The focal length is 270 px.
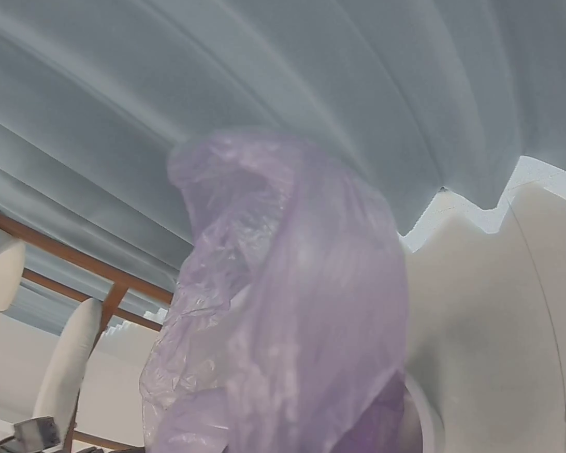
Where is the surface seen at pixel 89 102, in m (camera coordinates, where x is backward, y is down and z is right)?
(-0.441, -0.260, -0.362)

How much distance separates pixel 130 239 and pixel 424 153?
685mm

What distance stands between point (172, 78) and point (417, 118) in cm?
38.6

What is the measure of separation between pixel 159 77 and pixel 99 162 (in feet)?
0.69

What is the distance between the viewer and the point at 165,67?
1.237 ft

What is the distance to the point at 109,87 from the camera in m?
0.35

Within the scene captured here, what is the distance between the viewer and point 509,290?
0.35 meters

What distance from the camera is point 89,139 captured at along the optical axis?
1.465 feet

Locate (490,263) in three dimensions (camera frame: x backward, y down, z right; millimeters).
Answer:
(-398, 45, 359)

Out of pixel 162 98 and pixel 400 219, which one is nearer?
pixel 162 98

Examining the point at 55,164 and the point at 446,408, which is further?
the point at 55,164

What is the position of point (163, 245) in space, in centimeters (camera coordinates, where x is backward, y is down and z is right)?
(-66.7, 4.1, -31.3)

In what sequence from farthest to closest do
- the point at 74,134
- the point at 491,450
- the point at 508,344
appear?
the point at 74,134, the point at 508,344, the point at 491,450

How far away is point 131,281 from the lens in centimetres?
46.4

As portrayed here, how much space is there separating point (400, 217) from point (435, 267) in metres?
0.12

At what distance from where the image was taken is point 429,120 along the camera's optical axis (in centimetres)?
40.2

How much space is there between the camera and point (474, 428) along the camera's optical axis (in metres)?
0.27

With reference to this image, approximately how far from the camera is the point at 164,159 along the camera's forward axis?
536 millimetres

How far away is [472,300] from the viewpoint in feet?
1.26

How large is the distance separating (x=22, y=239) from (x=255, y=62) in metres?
0.48

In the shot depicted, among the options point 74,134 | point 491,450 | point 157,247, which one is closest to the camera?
point 491,450

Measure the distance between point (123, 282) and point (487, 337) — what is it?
0.65 m

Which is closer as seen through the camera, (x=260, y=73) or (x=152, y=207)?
(x=260, y=73)
